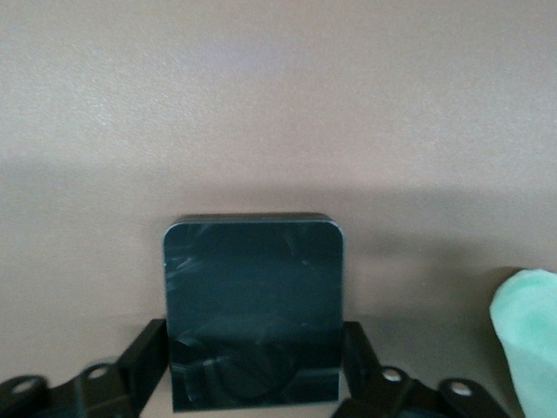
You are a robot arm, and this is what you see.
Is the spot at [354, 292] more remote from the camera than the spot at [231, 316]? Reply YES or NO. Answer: YES
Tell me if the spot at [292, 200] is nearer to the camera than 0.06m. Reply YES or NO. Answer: NO
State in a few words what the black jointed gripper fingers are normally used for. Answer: Grasping and holding objects
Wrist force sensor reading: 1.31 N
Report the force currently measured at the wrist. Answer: The wrist force sensor reads 1.31 N.
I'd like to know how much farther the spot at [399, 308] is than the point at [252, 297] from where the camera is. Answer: around 0.024m
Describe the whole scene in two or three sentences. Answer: A dark, glossy, rounded-square object stands between two black jointed gripper fingers at the bottom of the view. Behind it is a plain greyish-beige surface with soft shadows. A pale mint-green object with a rounded end is partly visible at the right edge.
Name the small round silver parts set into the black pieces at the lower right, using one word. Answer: Screws
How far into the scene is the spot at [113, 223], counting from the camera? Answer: around 0.147m
